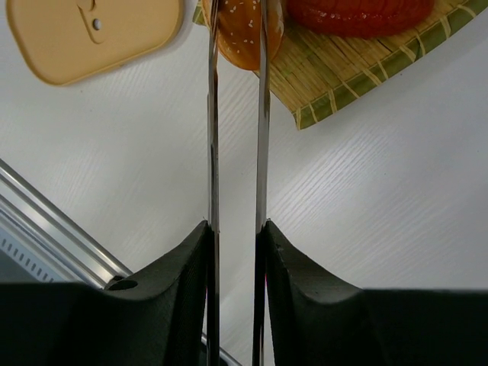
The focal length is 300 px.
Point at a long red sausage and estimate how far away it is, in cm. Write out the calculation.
Position in the image: (345, 18)
Endpoints: (293, 19), (425, 19)
Apparent size = 425 - 293 = 132 px
Real size ≈ 8.7 cm
Distance from the camera = focal length × real size / apparent size = 300 × 8.7 / 132 = 19.8 cm
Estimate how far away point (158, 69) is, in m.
0.283
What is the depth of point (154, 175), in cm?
32.6
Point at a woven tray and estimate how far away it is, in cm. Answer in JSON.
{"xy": [321, 72], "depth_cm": 23.0}
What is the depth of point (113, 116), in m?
0.314
